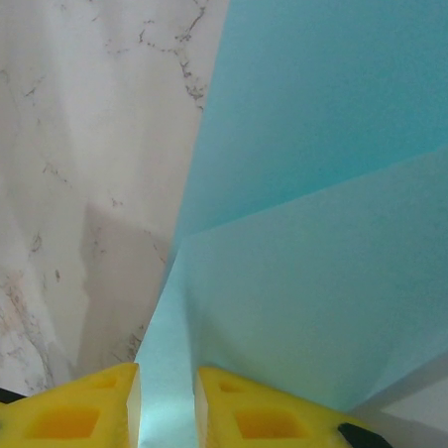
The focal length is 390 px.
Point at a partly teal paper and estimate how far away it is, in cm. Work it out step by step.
Pixel: (320, 295)
Opposite edges: (277, 207), (348, 408)
Span in the image = sqrt((348 - 277)**2 + (408 - 207)**2) = 213 px
True span ~ 3.9 cm
Distance = focal length * true span / span in the image = 390 * 3.9 / 213 = 7.1 cm
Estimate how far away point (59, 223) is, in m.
0.16
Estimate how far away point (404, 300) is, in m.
0.06
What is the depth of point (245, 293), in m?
0.08
